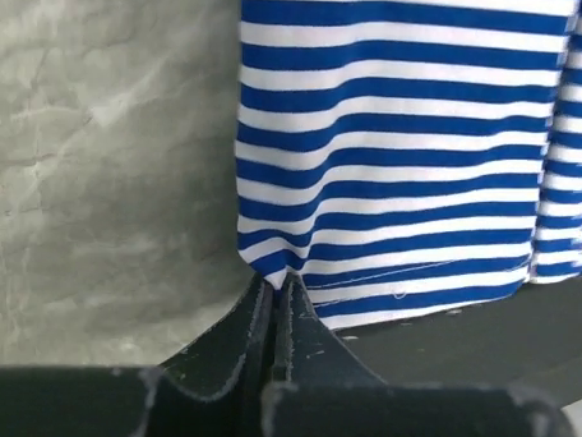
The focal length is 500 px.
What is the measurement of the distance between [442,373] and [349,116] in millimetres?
157

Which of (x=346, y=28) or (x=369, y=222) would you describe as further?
(x=369, y=222)

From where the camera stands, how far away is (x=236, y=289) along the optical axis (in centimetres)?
16.4

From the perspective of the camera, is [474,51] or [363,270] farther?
[363,270]

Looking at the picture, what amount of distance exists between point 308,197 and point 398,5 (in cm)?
5.5

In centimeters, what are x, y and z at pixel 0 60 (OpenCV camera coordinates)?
(-6.2, -3.3, 10.6)

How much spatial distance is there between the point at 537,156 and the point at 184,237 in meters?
0.122

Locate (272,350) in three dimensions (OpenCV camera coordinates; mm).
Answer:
(-3, 24, 91)

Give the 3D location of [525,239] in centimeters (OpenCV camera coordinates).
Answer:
(8.9, 0.8, 18.6)

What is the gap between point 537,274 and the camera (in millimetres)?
203

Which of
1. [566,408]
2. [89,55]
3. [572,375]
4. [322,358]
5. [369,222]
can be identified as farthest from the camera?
[566,408]

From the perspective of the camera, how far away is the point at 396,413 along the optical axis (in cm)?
3.2

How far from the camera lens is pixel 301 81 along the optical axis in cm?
12.2

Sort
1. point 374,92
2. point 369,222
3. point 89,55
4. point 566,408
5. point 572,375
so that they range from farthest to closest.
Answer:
point 566,408 > point 572,375 > point 369,222 > point 374,92 > point 89,55

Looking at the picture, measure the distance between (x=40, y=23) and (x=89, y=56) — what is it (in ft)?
0.038

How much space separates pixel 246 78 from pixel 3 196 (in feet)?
0.214

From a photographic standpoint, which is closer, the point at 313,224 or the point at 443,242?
the point at 313,224

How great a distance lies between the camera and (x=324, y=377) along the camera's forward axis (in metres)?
0.076

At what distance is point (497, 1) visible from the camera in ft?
0.444

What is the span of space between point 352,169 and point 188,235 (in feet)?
0.170

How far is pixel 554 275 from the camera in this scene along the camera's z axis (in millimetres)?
206

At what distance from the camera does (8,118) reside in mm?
112

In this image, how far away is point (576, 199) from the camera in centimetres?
18.4
